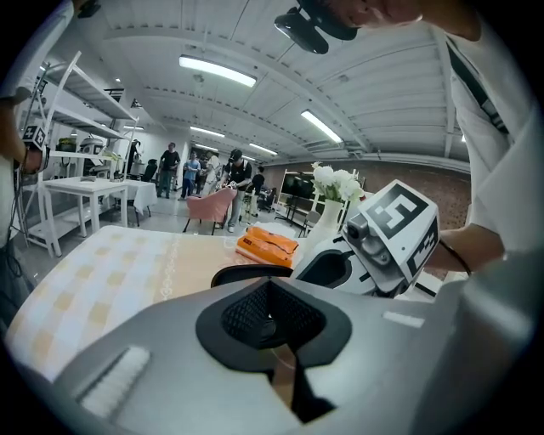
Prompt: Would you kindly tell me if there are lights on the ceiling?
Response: Yes, there are several long, bright lights on the ceiling.

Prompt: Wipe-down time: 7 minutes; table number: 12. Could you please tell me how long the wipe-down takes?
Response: The wipe-down takes 7 minutes.

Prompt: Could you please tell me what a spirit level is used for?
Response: A spirit level is used to check whether a surface is perfectly horizontal or vertical.

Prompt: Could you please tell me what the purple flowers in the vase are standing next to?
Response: The flowers are actually white rather than purple, and they stand near a device with a black-and-white square marker on it.

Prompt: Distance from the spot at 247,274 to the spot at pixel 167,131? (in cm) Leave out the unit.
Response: 698

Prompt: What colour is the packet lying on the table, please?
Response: The packet on the table is orange.

